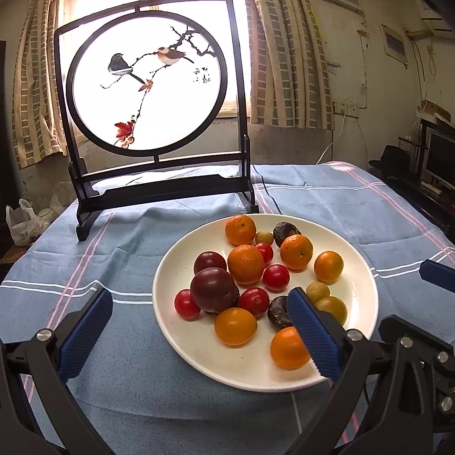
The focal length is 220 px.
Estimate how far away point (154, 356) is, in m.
0.181
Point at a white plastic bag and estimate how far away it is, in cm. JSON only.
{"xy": [24, 225], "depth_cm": 84.9}
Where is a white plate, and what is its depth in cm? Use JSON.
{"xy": [246, 367], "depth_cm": 15.8}
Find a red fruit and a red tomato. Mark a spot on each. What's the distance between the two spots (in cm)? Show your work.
Red fruit: pixel (185, 305), depth ≈ 19.8 cm
Red tomato: pixel (255, 299), depth ≈ 19.2 cm
Difference in the image plane ≈ 6.7 cm
Depth difference = 19.8 - 19.2 = 0.6 cm
Total distance = √(difference in the image plane² + depth difference²) = √(6.7² + 0.6²) = 6.7 cm
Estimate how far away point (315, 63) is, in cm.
65.3
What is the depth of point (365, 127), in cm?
89.5
